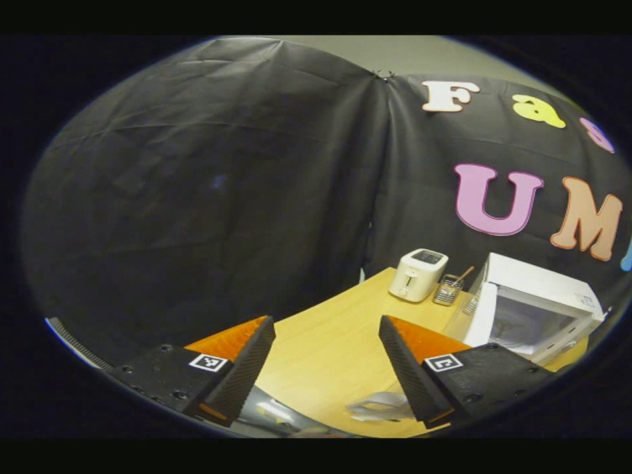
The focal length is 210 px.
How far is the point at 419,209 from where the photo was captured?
2.369ft

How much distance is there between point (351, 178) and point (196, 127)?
0.580 meters

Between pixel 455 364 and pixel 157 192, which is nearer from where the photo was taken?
pixel 455 364

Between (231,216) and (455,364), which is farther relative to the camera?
(231,216)

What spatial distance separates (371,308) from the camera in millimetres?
546

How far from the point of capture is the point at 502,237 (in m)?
0.514

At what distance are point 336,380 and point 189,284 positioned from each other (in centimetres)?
50.5

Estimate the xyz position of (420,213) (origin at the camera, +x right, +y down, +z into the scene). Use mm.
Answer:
(394, -103, 723)

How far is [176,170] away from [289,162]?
34.4 cm

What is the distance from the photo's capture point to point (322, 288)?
2.769ft

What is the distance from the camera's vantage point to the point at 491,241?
0.548 meters

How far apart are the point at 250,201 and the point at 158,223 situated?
283 mm

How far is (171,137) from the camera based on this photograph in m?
0.397

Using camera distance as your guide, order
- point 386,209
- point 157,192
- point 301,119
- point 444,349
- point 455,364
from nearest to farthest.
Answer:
point 455,364 < point 444,349 < point 157,192 < point 301,119 < point 386,209

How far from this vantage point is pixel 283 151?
0.595 metres

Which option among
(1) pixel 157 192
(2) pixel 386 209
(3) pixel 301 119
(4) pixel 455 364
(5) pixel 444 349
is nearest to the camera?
(4) pixel 455 364

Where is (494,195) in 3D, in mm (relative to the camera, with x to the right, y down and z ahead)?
(606, -167, 515)

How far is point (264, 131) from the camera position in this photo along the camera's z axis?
1.775ft

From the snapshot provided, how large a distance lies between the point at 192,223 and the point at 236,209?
0.138 metres

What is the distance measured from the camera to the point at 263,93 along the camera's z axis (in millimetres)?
485

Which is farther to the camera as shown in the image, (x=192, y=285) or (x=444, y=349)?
(x=192, y=285)

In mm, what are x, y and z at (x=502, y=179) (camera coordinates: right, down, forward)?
(632, -233, 479)

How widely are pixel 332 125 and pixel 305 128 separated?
0.351 feet
